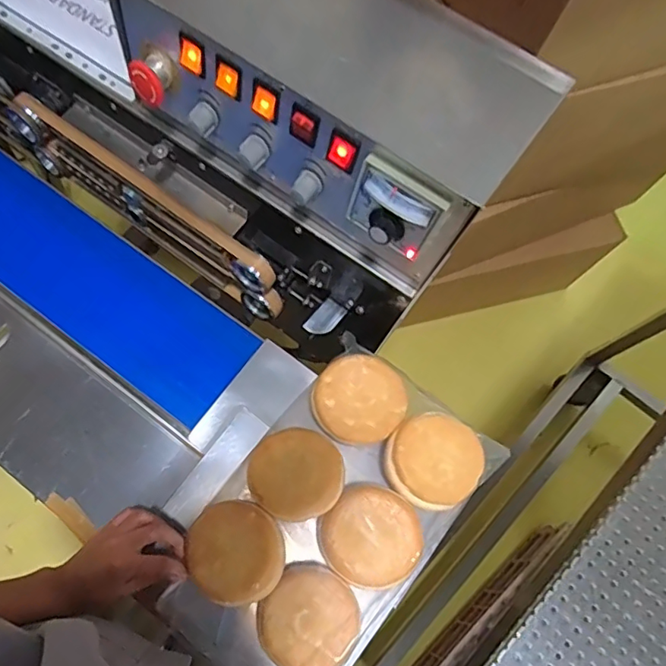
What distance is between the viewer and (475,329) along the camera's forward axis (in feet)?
5.025

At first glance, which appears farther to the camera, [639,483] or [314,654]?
[639,483]

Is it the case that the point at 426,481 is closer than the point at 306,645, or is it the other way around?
the point at 306,645

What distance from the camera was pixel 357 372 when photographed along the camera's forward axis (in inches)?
22.67

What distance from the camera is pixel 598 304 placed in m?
1.724

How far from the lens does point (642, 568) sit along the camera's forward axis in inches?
21.23

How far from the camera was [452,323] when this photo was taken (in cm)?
150.0

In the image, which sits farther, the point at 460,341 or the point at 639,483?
the point at 460,341

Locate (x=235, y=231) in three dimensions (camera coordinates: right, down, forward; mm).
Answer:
(-113, -110, 594)

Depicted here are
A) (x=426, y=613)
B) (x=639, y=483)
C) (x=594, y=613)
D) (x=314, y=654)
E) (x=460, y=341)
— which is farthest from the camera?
(x=460, y=341)

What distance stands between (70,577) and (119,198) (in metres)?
0.433

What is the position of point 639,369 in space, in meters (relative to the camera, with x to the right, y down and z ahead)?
(0.676, 0.096, 1.341)

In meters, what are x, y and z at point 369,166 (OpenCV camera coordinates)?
(0.022, -0.122, 0.427)

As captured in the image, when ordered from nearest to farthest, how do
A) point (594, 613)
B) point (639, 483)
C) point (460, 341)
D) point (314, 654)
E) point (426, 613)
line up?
point (314, 654), point (594, 613), point (639, 483), point (426, 613), point (460, 341)

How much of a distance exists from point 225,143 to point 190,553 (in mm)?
398

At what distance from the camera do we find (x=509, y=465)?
4.402 ft

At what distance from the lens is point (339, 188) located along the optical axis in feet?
1.578

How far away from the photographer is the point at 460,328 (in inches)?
59.12

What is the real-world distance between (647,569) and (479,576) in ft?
2.367

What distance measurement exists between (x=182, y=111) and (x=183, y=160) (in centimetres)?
6.7

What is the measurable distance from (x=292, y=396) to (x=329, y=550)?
0.587ft

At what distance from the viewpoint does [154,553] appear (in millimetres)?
463

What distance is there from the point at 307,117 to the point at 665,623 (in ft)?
1.819
